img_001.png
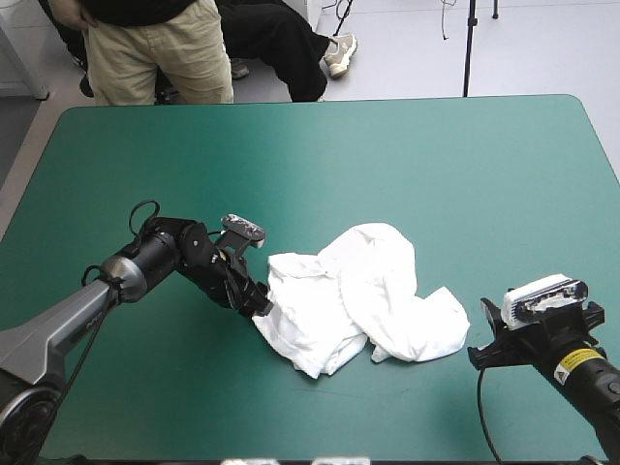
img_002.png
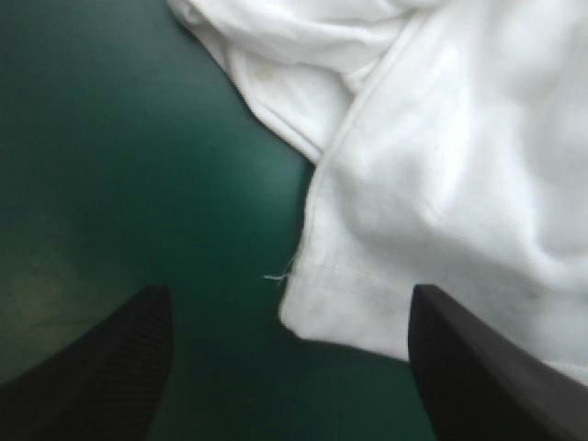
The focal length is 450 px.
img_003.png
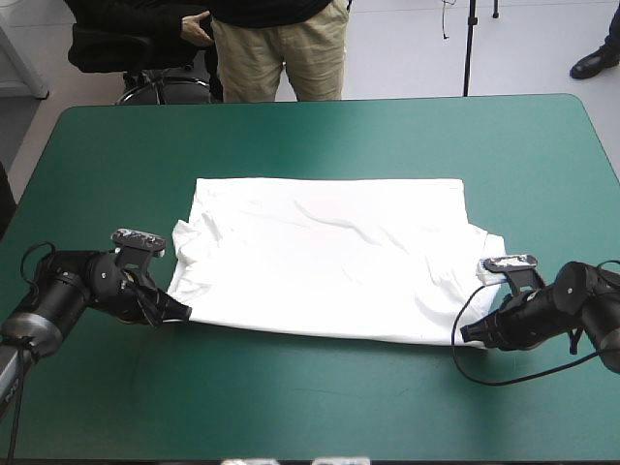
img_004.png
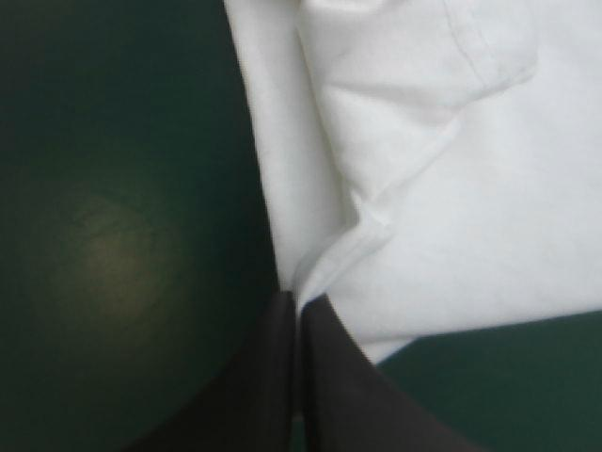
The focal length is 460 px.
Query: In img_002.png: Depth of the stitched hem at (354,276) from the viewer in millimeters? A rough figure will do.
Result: 151
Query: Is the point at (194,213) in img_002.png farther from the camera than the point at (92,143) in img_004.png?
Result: no
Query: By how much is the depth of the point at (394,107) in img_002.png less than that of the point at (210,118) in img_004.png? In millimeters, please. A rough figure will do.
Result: 22
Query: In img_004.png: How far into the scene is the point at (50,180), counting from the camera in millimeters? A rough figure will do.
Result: 168
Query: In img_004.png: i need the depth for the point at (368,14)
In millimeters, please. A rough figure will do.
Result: 145
